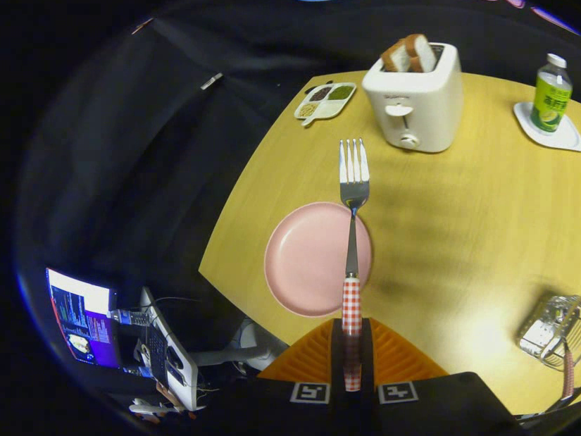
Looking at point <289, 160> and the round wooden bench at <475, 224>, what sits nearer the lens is the round wooden bench at <475, 224>.
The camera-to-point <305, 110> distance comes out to 61.9 cm.
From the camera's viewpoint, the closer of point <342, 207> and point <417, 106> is point <417, 106>.
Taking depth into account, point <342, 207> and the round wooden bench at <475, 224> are 21.9 cm apart.
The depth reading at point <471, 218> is 26.2 cm.
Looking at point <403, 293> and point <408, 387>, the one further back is point <403, 293>.
